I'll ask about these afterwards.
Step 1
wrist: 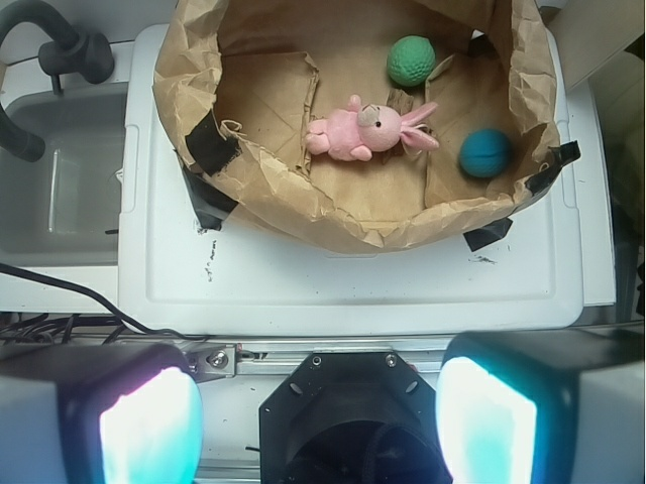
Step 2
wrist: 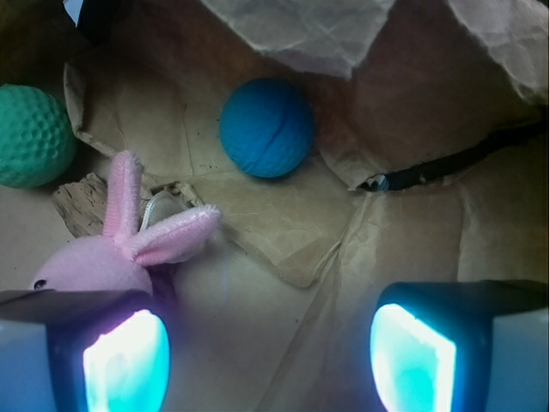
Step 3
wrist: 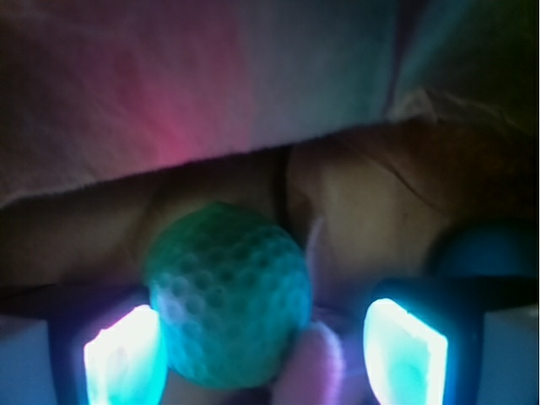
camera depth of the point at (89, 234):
7 centimetres
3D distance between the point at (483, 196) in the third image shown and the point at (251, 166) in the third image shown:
8 centimetres
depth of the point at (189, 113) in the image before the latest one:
14 centimetres
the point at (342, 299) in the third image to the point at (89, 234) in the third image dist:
8 centimetres
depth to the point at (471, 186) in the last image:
9 centimetres
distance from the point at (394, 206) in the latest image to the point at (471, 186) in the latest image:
3 centimetres
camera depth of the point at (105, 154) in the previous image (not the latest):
12 centimetres
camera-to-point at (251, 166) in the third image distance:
9 centimetres
